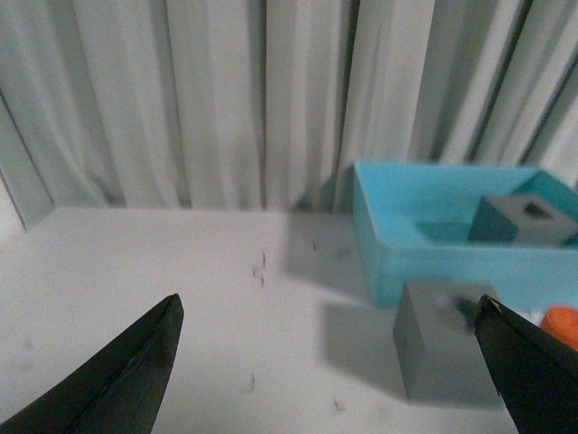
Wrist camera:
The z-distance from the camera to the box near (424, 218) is 25.1 inches.
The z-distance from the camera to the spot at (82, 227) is 23.9 inches.
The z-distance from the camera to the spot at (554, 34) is 19.0 inches.
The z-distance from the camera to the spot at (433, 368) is 12.6 inches.
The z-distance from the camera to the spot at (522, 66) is 20.1 inches.
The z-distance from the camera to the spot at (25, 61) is 20.0 inches.
